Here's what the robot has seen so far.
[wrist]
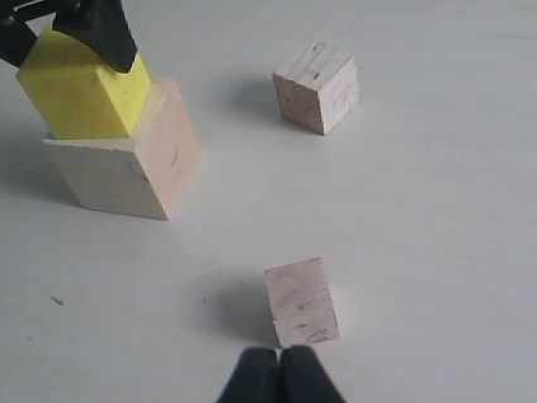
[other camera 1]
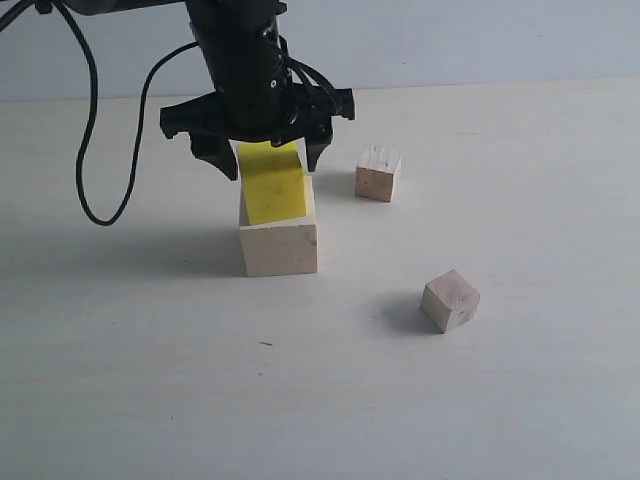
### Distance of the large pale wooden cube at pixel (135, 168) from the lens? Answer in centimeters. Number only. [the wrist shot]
45.5

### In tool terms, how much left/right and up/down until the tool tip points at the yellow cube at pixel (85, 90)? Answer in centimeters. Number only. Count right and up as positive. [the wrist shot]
(-12.1, 0.8)

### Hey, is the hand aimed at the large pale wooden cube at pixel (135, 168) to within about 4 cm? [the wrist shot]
no

